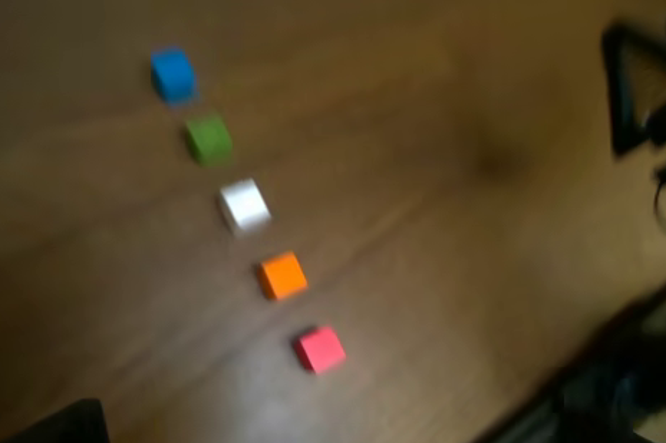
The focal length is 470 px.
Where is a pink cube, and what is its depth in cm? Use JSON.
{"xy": [320, 350], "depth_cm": 34.0}
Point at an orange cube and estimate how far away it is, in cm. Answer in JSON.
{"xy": [282, 271], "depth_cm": 34.4}
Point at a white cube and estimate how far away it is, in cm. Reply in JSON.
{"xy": [243, 205], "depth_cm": 35.3}
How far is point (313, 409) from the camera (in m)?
0.35
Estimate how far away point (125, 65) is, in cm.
37.3
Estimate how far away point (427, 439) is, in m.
0.38
